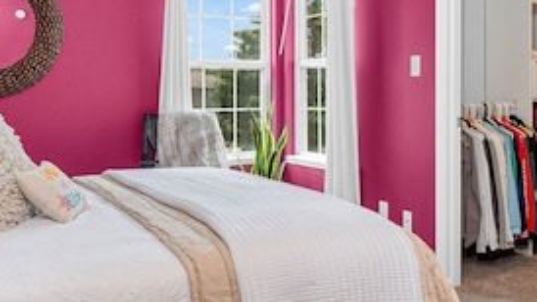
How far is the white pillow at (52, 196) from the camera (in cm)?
192.9
